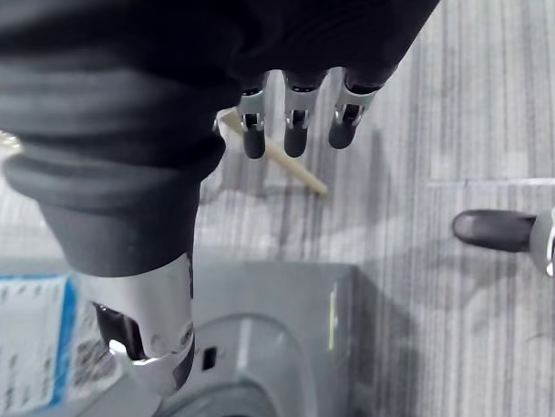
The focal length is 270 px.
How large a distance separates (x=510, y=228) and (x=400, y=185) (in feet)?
0.625

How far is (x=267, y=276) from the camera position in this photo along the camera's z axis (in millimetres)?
282

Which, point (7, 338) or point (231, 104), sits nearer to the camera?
point (231, 104)

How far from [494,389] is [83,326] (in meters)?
0.607

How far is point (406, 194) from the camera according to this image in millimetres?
568

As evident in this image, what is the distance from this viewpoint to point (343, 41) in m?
0.066

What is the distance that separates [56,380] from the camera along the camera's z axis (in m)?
0.115

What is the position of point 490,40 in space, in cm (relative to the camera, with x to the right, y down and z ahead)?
(41.1, -32.3, 55.0)

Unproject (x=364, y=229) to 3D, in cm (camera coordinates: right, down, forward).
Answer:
(18.6, 4.5, 59.3)

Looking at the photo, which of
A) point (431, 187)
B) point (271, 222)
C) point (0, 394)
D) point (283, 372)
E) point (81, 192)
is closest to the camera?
point (81, 192)

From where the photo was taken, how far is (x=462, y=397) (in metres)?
0.469

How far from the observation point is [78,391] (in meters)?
0.123

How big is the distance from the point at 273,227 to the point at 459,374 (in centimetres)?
45.7

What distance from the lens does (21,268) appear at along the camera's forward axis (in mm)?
131

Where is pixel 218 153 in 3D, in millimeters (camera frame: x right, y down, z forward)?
(-13, -12, 60)

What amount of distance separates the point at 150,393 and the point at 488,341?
543 millimetres

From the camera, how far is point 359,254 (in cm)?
58.9

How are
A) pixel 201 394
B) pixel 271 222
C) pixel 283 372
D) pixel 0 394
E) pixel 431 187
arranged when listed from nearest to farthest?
pixel 0 394, pixel 201 394, pixel 283 372, pixel 431 187, pixel 271 222

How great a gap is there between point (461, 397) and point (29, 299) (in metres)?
0.621

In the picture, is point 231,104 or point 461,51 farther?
point 461,51

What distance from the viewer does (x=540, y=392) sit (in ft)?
1.398

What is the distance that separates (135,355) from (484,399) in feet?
1.998

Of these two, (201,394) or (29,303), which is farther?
(201,394)
